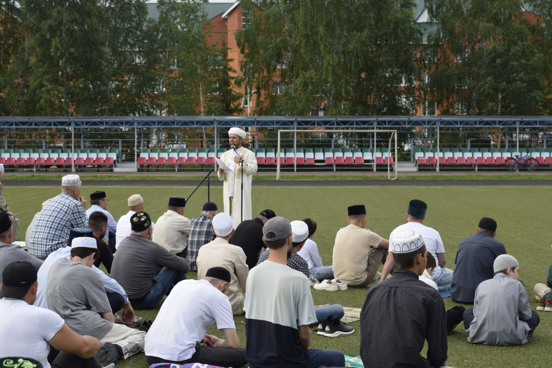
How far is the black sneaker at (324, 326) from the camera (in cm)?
593.8
